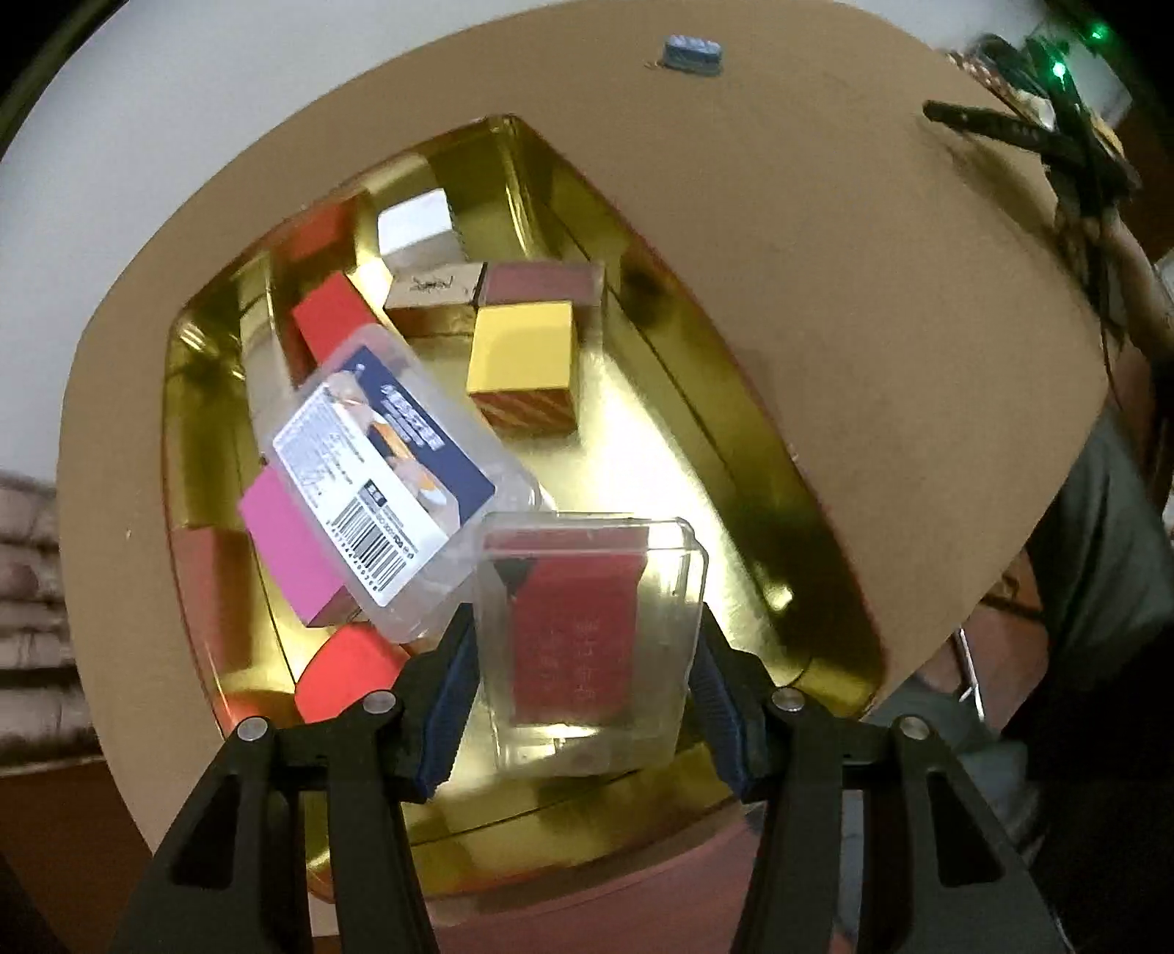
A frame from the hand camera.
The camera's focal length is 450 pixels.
Query: How wide is the yellow block seen at x=523, y=376, for grasping purposes?
1. 1.2 inches 2. 1.9 inches 3. 3.0 inches
Result: 1
Query: How far apart are the yellow block seen at x=523, y=376 and the pink block seen at x=287, y=544 in real space, point to point?
1. 1.7 inches 2. 3.7 inches
Result: 2
Query: How far is the yellow block seen at x=523, y=376 from me, looking through this camera?
1. 3.2 inches 2. 4.8 inches
Result: 2
